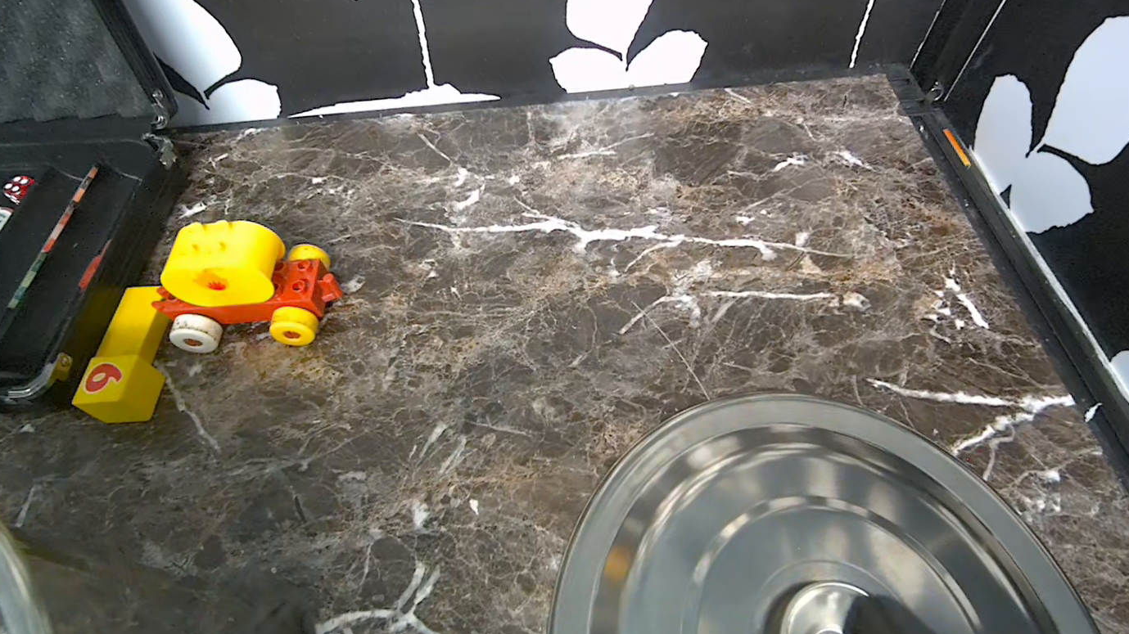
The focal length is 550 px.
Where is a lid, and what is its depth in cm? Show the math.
Position in the image: (729, 523)
Endpoints: (555, 587), (1072, 587)
Apparent size = 1072 - 555 = 517 px
Real size ~ 26.1 cm
Depth = focal length * real size / apparent size = 550 * 26.1 / 517 = 27.8 cm
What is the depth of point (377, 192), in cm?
43.7
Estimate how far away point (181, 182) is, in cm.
43.8
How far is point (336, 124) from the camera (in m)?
0.480
